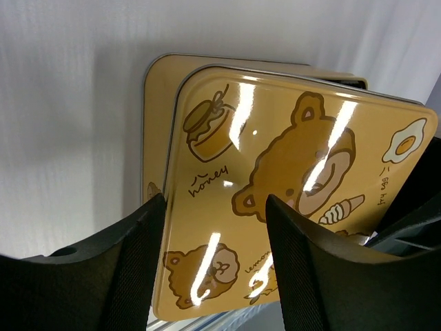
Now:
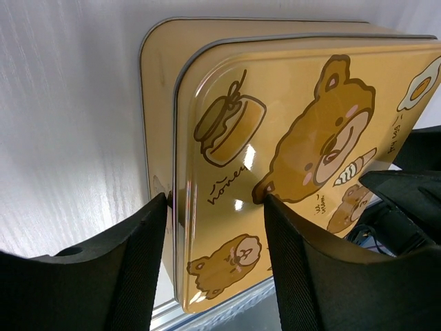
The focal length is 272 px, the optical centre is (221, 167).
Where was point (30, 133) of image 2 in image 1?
[94, 123]
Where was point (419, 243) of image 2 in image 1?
hidden
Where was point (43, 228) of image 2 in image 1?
[80, 214]
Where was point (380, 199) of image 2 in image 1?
hidden
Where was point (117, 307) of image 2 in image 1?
on the gripper
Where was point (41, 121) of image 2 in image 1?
[104, 114]
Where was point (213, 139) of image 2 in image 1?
moved
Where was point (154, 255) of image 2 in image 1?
on the gripper
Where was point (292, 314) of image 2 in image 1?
on the gripper
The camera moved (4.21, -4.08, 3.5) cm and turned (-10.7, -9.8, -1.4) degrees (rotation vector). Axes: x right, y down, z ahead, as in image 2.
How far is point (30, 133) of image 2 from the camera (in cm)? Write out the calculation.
Same point in image 1: (94, 123)
Lens distortion: small
Corrected for the turn = (94, 123) rotated by (10.7, 9.8, 1.4) degrees = (144, 71)
Shift in x = 144 - 30 = 114 px
Pixels from centre = 144 - 221 = -77 px
Depth = (focal length × move right - pixels from centre × move ahead) / shift = (272 × 4.21 - (-77) × 3.5) / 114 = (1145.12 - (-269.5)) / 114 = 1414.62 / 114 = 12.4 cm
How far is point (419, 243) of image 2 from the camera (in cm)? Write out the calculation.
Same point in image 1: hidden, so can't triangulate
Depth by eye ≈ 41.1 cm
